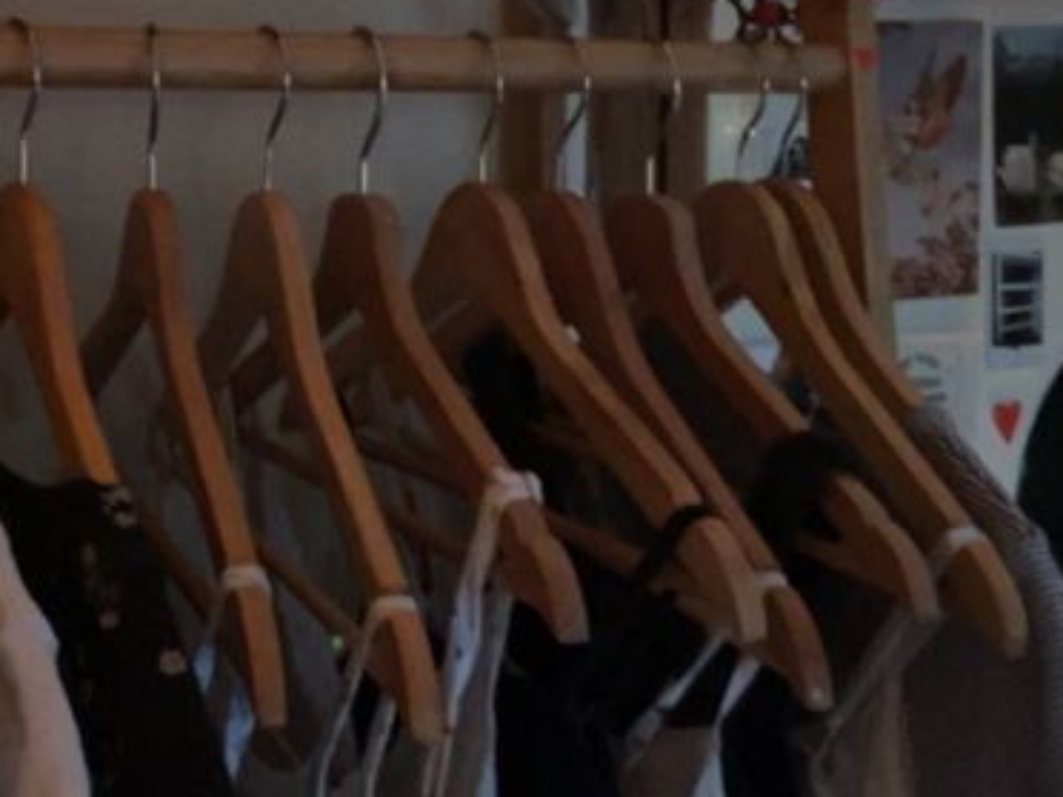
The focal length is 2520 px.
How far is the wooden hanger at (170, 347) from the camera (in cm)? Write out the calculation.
Opposite edges: (148, 45), (282, 728)
Real size: about 36.0 cm
Size in the image = sqrt((282 - 148)^2 + (728 - 45)^2) = 696 px
Distance = focal length * real size / size in the image = 2520 * 36.0 / 696 = 130.3 cm
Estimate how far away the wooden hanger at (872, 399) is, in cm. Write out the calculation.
Opposite edges: (760, 185), (1004, 653)
Real size: about 30.0 cm
Size in the image = sqrt((1004 - 760)^2 + (653 - 185)^2) = 528 px
Distance = focal length * real size / size in the image = 2520 * 30.0 / 528 = 143.2 cm
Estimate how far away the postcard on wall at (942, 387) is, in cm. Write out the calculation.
Opposite edges: (966, 332), (966, 440)
Real size: about 8.5 cm
Size in the image = 440 - 332 = 108 px
Distance = focal length * real size / size in the image = 2520 * 8.5 / 108 = 198.3 cm
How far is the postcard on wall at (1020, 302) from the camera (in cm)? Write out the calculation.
Opposite edges: (1016, 248), (1017, 355)
Real size: about 8.6 cm
Size in the image = sqrt((1017 - 1016)^2 + (355 - 248)^2) = 107 px
Distance = focal length * real size / size in the image = 2520 * 8.6 / 107 = 202.5 cm
